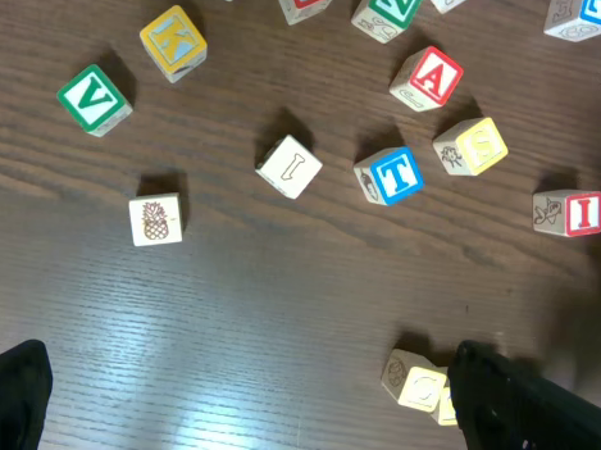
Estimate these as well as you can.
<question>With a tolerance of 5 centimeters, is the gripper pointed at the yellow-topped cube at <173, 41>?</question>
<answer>No.</answer>
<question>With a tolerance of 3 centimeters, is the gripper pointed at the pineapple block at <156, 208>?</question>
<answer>No.</answer>
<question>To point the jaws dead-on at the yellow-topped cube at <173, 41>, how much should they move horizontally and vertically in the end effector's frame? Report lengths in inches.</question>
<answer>Go 1.7 inches left and 2.3 inches up.</answer>
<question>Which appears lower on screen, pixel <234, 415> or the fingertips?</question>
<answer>In the photo, pixel <234, 415> appears lower than the fingertips.</answer>
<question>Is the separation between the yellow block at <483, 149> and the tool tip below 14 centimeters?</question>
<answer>No.</answer>
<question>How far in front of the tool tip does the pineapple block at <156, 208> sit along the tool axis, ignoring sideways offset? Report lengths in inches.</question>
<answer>I'd say 6.5 inches.</answer>
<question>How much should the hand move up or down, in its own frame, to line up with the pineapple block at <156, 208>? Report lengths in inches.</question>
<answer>Go 1.4 inches down.</answer>
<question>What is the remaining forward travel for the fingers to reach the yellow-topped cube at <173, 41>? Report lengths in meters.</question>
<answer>That'd be 0.201 meters.</answer>
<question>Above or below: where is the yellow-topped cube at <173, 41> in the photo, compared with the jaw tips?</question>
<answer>The yellow-topped cube at <173, 41> appears above the jaw tips in the photo.</answer>
